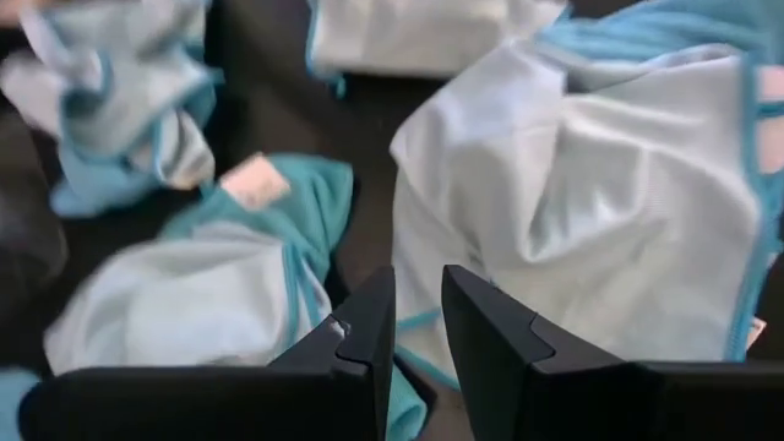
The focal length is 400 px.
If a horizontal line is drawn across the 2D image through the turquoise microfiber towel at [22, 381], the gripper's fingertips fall above it.
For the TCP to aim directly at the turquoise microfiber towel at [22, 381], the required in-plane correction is 31.5cm to the left and 18.6cm down.
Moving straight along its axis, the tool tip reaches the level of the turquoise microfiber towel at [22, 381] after 16.3cm.
